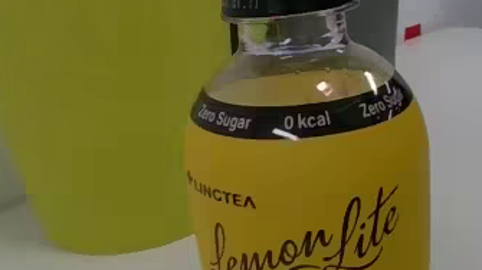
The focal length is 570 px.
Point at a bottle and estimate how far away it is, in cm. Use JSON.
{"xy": [308, 264], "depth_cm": 12.6}
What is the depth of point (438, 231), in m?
0.37
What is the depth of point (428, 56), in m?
0.76
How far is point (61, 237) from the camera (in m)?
0.40
